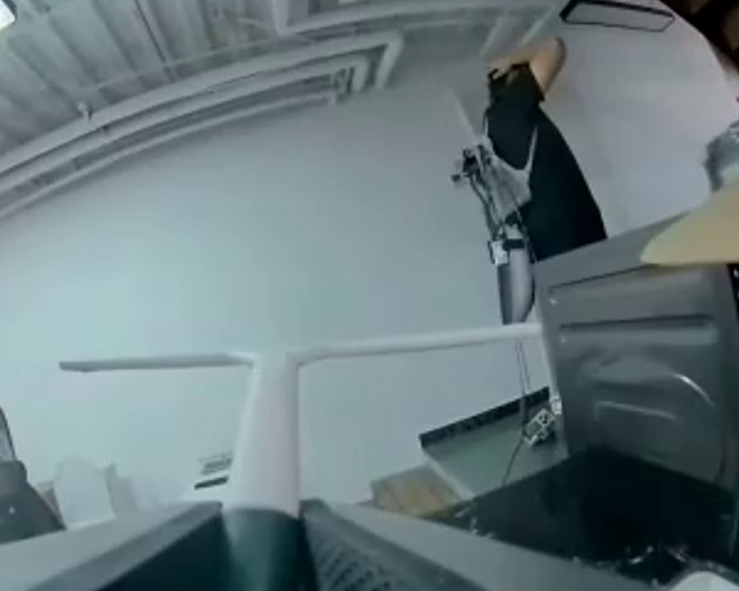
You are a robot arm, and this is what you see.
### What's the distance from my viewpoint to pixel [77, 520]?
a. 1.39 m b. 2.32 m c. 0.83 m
a

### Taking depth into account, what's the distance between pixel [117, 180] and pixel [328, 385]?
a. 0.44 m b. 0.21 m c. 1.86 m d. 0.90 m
c

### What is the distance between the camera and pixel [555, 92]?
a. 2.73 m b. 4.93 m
a

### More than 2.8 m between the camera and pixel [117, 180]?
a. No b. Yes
a

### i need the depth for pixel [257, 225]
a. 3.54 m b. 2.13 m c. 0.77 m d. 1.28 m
b

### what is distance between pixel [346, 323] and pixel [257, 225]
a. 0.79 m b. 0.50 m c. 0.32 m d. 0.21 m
a

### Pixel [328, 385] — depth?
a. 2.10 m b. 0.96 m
a

